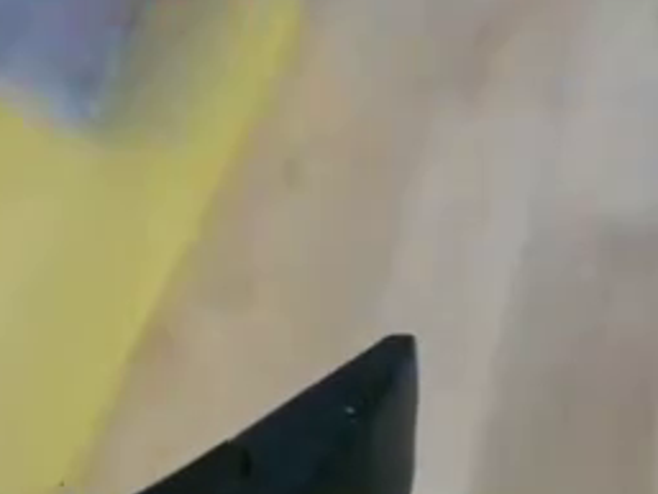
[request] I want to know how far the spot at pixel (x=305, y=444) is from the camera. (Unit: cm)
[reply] approx. 7.8 centimetres
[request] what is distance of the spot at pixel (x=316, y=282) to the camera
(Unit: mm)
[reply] approx. 289 millimetres
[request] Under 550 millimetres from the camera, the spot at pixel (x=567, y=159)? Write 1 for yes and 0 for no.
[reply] 1
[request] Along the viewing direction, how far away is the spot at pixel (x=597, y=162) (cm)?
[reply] approx. 27.0 centimetres
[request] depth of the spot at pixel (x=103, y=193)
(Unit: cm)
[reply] approx. 27.8 centimetres
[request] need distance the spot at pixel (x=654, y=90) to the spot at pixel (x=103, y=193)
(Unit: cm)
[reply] approx. 18.6 centimetres
